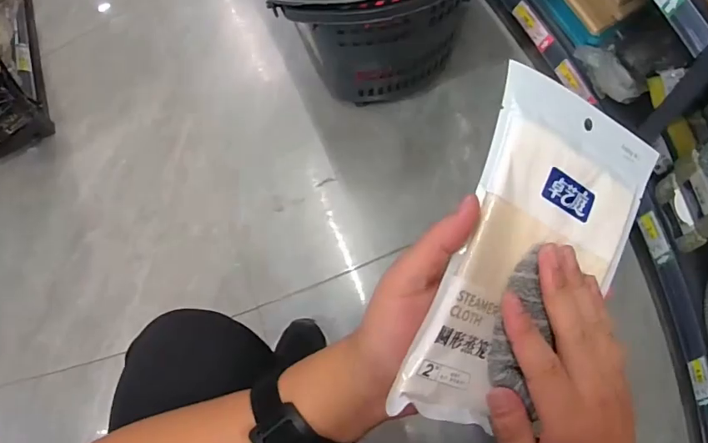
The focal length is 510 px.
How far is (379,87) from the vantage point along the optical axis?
90.0 cm

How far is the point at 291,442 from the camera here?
29.6 cm

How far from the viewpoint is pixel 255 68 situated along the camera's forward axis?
3.510ft

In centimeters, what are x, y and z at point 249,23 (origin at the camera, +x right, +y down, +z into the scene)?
(-22.7, -45.6, 109.9)

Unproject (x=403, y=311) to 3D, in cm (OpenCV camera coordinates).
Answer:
(2.9, 4.9, 28.2)

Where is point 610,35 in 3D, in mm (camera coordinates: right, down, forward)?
(504, -312, 829)

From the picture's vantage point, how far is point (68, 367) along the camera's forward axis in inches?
33.98

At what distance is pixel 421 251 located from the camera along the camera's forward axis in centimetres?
27.9

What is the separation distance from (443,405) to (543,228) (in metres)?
0.120

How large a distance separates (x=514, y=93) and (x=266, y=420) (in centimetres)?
24.6

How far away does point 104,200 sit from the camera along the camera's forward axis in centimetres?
100.8

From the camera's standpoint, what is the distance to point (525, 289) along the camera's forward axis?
0.956 feet

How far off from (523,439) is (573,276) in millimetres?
99

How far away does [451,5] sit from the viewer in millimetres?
723

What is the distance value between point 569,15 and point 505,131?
2.414ft

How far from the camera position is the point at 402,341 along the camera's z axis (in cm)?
28.3
